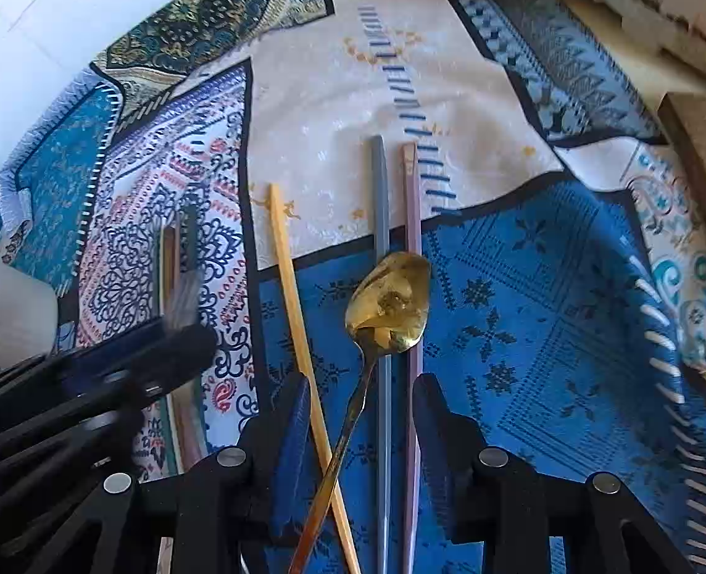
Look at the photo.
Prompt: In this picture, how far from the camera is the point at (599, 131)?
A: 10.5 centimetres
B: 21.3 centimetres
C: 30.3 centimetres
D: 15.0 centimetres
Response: D: 15.0 centimetres

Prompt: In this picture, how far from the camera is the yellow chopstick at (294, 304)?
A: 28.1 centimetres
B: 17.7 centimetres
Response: B: 17.7 centimetres

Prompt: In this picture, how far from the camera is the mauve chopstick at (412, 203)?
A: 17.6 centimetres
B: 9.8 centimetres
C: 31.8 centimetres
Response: A: 17.6 centimetres

